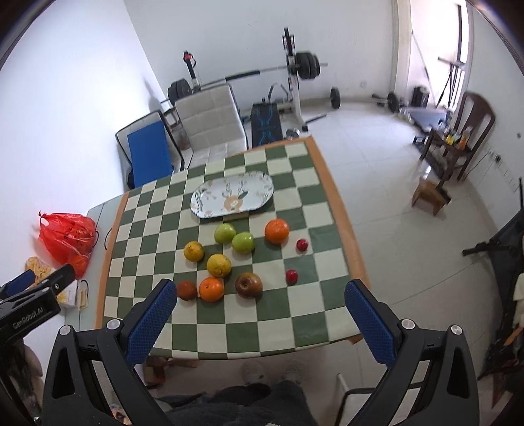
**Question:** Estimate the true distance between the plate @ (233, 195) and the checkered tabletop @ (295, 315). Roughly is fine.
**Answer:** Roughly 43cm.

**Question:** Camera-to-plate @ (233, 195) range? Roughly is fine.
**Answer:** Roughly 68cm.

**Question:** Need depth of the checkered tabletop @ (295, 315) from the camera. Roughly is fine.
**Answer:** Roughly 47cm.

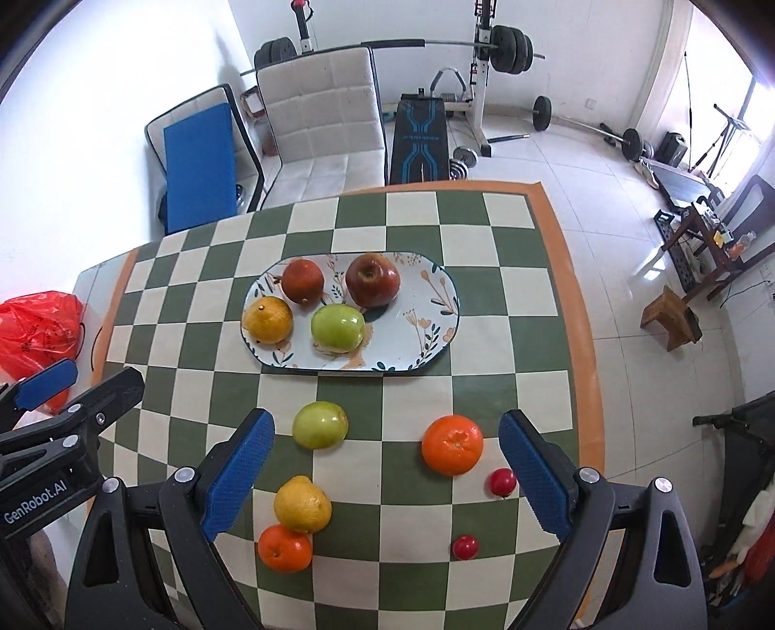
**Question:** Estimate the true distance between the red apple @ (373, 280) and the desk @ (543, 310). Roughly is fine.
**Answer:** Roughly 23cm.

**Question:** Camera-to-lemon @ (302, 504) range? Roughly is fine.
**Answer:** Roughly 25cm.

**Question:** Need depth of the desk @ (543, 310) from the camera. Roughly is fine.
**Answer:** Roughly 36cm.

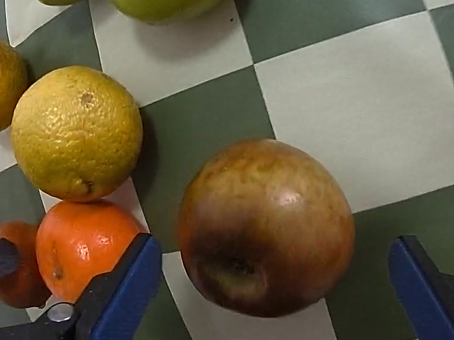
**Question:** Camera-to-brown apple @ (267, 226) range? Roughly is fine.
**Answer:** Roughly 10cm.

